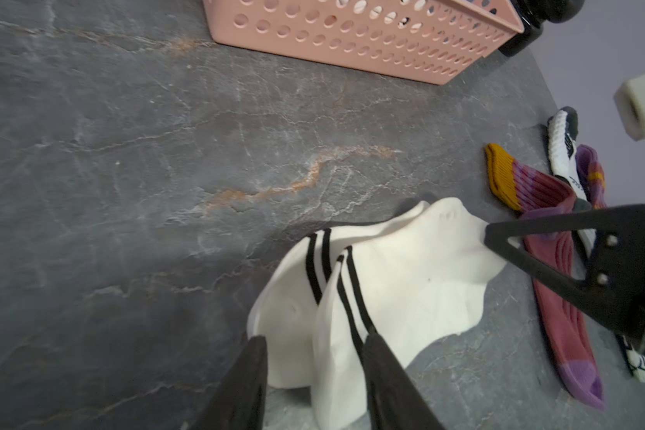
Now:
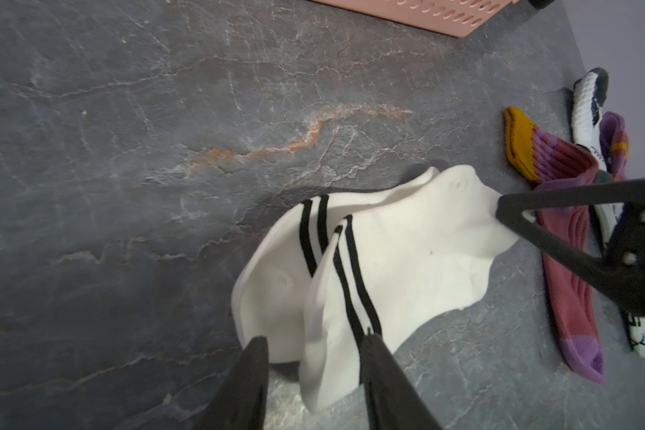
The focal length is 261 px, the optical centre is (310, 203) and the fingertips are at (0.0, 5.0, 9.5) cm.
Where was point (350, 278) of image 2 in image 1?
[353, 305]
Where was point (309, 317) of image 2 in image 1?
[317, 342]
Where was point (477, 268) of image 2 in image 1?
[472, 294]
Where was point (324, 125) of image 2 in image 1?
[323, 166]
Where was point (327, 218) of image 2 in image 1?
[330, 249]
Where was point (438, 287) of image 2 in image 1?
[436, 313]
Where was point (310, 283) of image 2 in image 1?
[317, 309]
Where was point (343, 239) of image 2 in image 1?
[345, 268]
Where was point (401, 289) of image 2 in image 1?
[402, 315]
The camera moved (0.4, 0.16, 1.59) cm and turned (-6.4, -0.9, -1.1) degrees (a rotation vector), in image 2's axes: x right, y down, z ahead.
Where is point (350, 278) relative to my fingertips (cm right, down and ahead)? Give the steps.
Same point in image 1: (353, 305)
Lens distortion: small
Without the rotation = (353, 305) rotated by (6.4, 0.9, 1.1) degrees = (354, 274)
Disparity in x = 354 - 350 = 4 px, too small to triangulate
Estimated depth ≈ 14.2 cm
Right of the camera ≈ 2.2 cm
Down from the camera ≈ 3.8 cm
From the fingertips = (right, down, depth) - fingertips = (2.2, 3.8, 14.2) - (0.0, 5.0, 9.5) = (2.2, -1.2, 4.7) cm
Is that point where the fingertips would close? no
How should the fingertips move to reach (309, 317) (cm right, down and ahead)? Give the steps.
Same point in image 1: (317, 342)
Lens distortion: small
Without the rotation = (317, 342) rotated by (6.4, 0.9, 1.1) degrees = (318, 307)
Disparity in y = 307 - 317 = -10 px
Pixels from centre = 307 - 203 = 104 px
Depth = (focal length * move down - pixels from centre * move ahead) / disparity = (261 * 0.16 - 104 * 1.59) / (-10) = (41.76 - 165.36) / (-10) = -123.6 / (-10) = 12.4 cm
Right of the camera ≈ 0.0 cm
Down from the camera ≈ 5.0 cm
From the fingertips = (right, down, depth) - fingertips = (0.0, 5.0, 12.4) - (0.0, 5.0, 9.5) = (0.0, 0.0, 2.9) cm
Is that point where the fingertips would close? no
